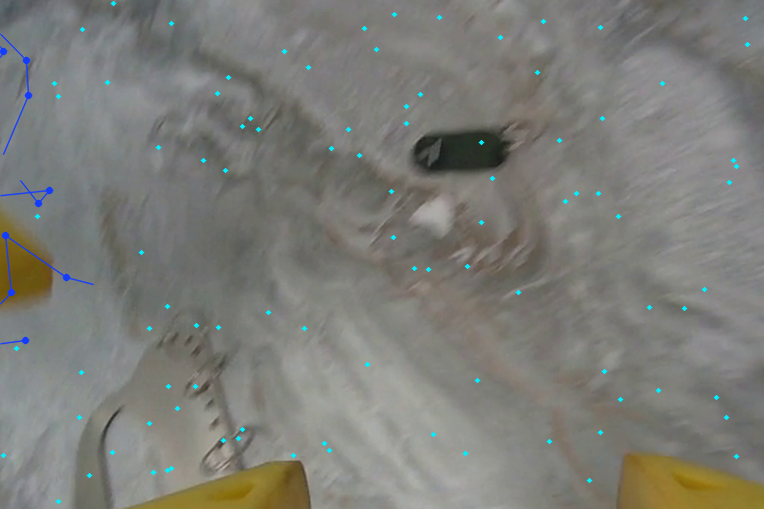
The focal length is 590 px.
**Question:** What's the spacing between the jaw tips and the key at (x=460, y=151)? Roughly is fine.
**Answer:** 207 millimetres, roughly.

